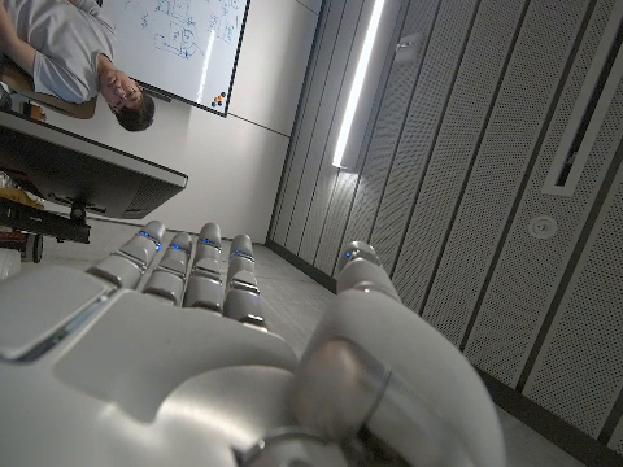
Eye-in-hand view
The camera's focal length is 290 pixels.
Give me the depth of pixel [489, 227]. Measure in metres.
1.26

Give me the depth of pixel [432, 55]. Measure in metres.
1.55

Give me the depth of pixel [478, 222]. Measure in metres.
1.30

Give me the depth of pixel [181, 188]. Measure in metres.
0.55

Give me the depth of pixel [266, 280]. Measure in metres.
1.65

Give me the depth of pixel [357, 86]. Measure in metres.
1.73

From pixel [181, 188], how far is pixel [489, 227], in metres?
1.19

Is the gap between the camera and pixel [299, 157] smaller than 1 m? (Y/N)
N.

